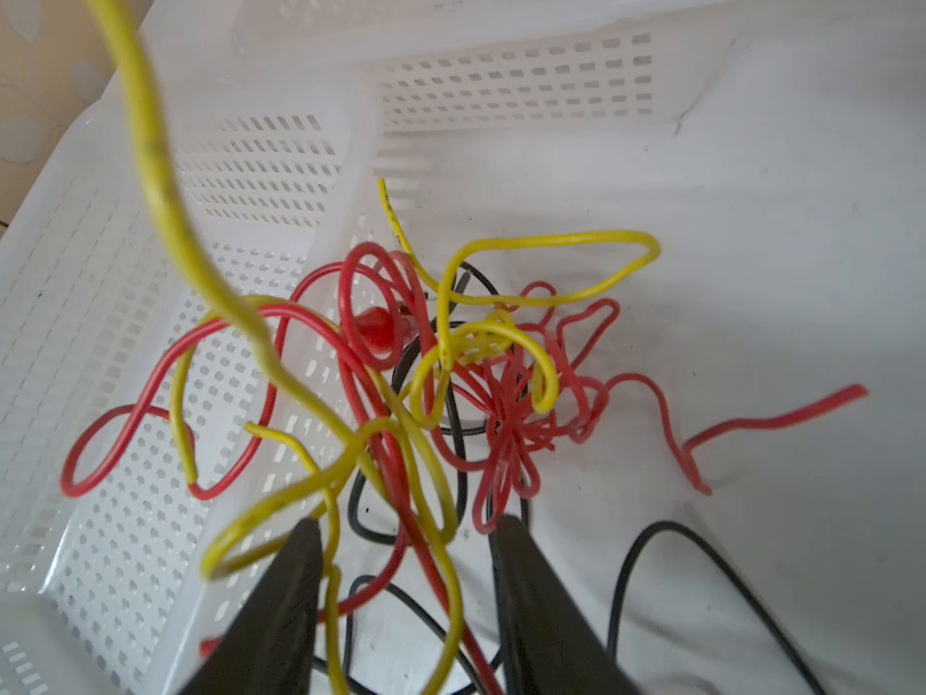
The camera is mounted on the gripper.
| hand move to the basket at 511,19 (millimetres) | right by 40, up by 98, forward by 120 |
